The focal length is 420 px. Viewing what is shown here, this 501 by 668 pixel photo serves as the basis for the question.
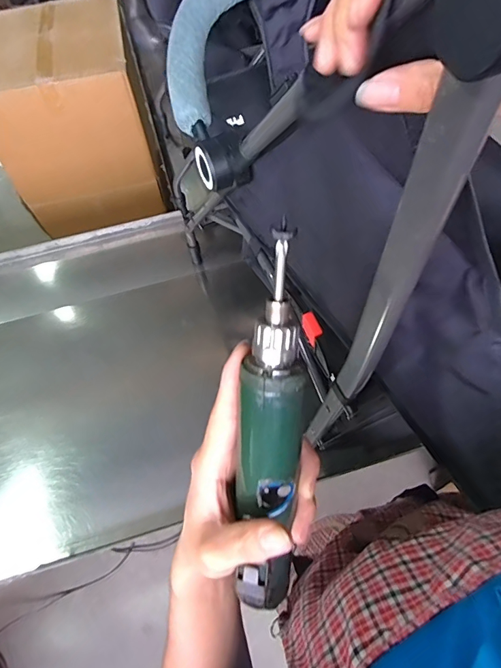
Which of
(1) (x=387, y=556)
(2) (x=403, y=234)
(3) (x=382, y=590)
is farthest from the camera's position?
(1) (x=387, y=556)

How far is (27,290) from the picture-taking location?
54.20 inches

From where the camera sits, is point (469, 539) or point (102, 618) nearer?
point (469, 539)

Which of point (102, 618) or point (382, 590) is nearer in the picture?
point (382, 590)

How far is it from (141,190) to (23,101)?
1.784 ft

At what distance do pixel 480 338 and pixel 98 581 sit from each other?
1366mm

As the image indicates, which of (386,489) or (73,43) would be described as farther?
(73,43)

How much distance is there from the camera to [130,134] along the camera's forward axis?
1.694 m

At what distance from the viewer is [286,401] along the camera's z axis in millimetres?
230

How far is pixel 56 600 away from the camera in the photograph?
1.291m

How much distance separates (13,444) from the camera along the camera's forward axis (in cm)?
84.0

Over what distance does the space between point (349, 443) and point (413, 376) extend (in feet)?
1.372

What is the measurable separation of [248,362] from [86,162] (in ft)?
5.880

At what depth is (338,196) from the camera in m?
0.353

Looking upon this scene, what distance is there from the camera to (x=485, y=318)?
0.293 metres

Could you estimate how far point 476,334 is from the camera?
0.304m

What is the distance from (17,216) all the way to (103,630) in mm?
2153

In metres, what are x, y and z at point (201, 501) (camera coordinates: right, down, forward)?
(-0.031, 0.108, 0.269)

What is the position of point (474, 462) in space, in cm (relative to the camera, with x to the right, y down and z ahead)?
(18.7, 10.8, 35.0)

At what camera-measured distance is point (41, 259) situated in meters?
1.096

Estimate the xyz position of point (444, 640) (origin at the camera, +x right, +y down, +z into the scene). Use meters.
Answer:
(0.104, 0.164, 0.223)

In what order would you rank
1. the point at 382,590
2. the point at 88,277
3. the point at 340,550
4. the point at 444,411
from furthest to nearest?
the point at 88,277 > the point at 340,550 > the point at 444,411 > the point at 382,590

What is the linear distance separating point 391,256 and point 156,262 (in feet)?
4.997
